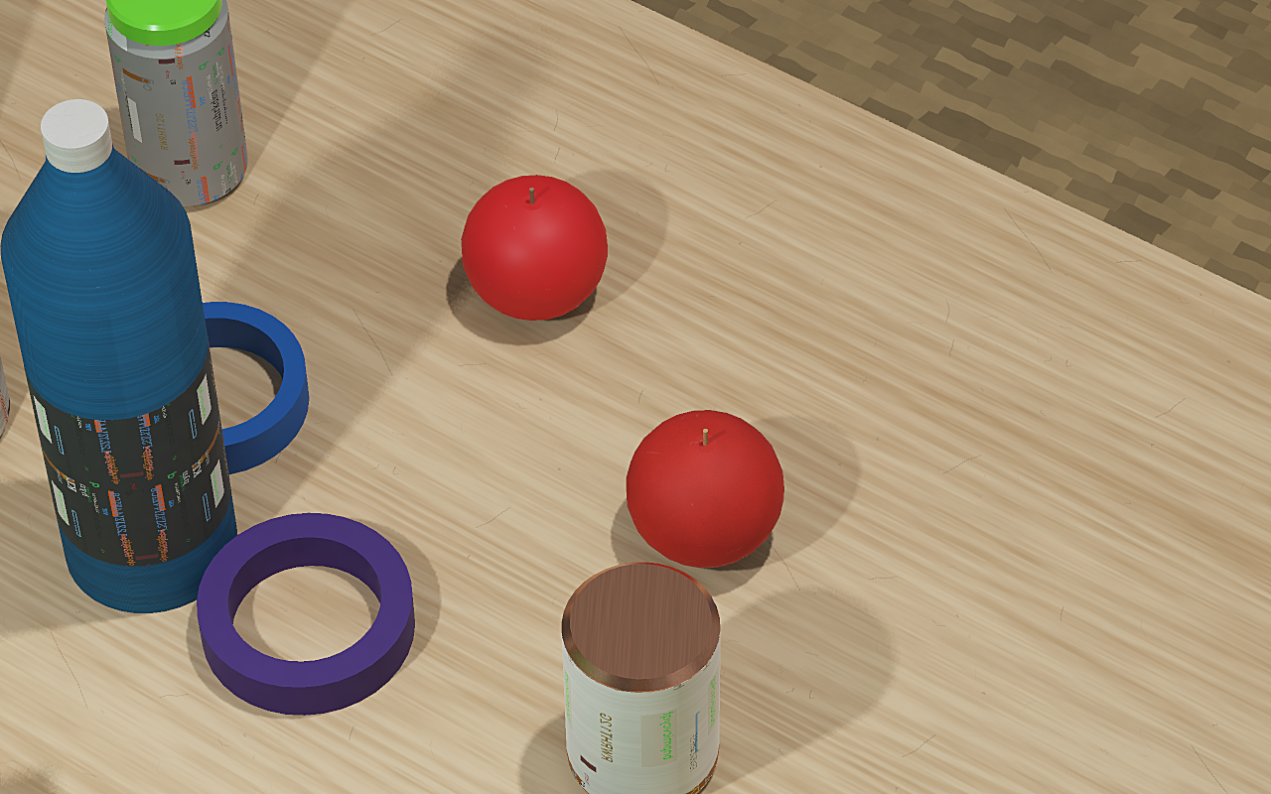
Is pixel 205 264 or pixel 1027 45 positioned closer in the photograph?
pixel 205 264

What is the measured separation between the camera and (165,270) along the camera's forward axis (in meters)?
1.715

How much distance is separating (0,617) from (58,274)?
255mm

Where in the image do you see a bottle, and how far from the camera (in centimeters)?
(118, 368), 173.8 centimeters

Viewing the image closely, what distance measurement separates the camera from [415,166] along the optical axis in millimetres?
2077

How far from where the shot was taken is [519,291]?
1961 millimetres

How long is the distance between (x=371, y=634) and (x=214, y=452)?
0.118 metres

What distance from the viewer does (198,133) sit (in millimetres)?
2011

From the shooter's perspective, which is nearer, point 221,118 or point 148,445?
point 148,445

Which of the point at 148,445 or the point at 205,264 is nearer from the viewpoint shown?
the point at 148,445

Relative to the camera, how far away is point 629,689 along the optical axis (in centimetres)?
172.5

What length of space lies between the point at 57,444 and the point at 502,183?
310mm

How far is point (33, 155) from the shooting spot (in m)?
2.085

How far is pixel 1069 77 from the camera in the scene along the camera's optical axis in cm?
322.1

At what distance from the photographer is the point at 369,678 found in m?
1.843

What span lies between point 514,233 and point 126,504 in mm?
267

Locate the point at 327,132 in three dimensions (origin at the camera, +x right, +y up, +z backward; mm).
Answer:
(-172, 147, -2094)

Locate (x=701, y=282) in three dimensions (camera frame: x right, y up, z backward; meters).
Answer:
(0.036, 0.062, -2.021)
